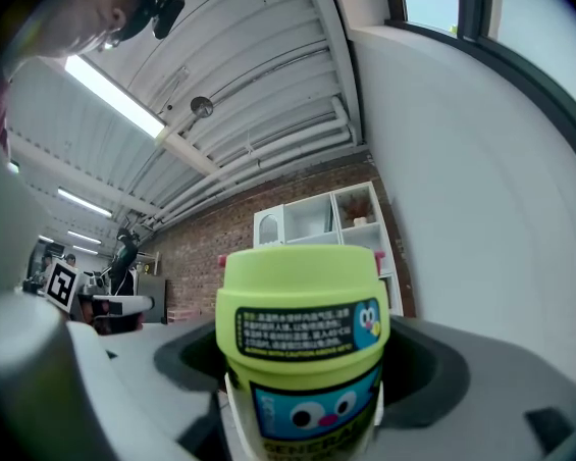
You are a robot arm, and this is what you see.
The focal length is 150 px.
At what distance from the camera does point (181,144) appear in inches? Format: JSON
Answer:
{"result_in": 63.3}
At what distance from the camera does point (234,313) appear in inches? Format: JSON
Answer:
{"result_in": 2.8}
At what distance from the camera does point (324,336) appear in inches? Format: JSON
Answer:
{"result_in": 2.3}
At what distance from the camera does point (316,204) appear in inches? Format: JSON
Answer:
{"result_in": 49.5}
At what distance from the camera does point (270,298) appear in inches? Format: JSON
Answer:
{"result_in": 2.5}
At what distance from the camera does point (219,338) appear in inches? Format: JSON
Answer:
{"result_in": 3.0}
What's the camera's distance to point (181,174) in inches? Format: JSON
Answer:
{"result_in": 85.2}
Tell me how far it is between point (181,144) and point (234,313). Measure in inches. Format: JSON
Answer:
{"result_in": 90.9}
